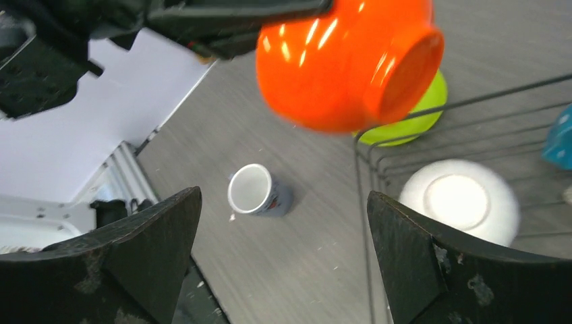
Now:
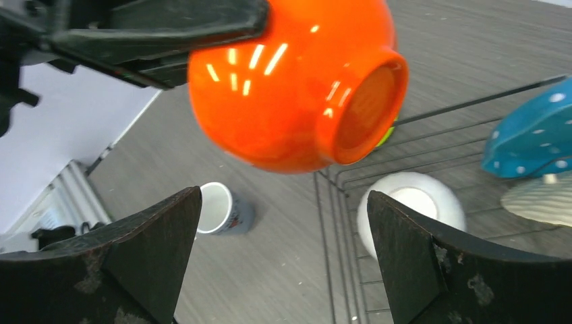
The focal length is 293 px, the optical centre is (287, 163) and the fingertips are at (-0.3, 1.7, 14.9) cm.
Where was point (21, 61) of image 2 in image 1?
[91, 35]
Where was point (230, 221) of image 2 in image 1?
[269, 202]
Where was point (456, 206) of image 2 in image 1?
[509, 198]
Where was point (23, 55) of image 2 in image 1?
[94, 28]
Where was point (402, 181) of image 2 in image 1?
[449, 169]
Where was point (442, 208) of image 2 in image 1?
[493, 198]
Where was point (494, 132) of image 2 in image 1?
[562, 117]
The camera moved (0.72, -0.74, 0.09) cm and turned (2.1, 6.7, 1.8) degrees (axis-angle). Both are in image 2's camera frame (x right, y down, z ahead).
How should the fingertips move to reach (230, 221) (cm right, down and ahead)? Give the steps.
In image 1: (269, 202)
Lens distortion: small
With the camera's turn undone = (269, 202) rotated by (-2.1, -6.7, -1.8) degrees = (235, 215)
Shift in y = 215 − 221 = -6 px, too small to triangulate
Estimated depth ≈ 38.0 cm
Right of the camera = (x − centre x) × depth ÷ focal length = (230 − 287) × 38.0 ÷ 293 = -7.4 cm
Down from the camera = (y − centre y) × depth ÷ focal length = (221 − 163) × 38.0 ÷ 293 = 7.5 cm
From the fingertips = (right, down, depth) − fingertips = (-7.4, 7.5, 38.0) − (-0.3, 1.7, 14.9) = (-7.1, 5.8, 23.1) cm
Is that point where the fingertips would close? no
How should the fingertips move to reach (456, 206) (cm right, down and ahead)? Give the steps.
In image 1: (509, 198)
Lens distortion: small
With the camera's turn undone = (509, 198) rotated by (-2.1, -6.7, -1.8) degrees = (461, 200)
Shift in y = 200 − 206 = -6 px, too small to triangulate
Estimated depth ≈ 30.4 cm
Right of the camera ≈ 17.7 cm
Down from the camera ≈ 4.6 cm
From the fingertips = (right, down, depth) − fingertips = (17.7, 4.6, 30.4) − (-0.3, 1.7, 14.9) = (18.0, 2.9, 15.5) cm
Is that point where the fingertips would close? no
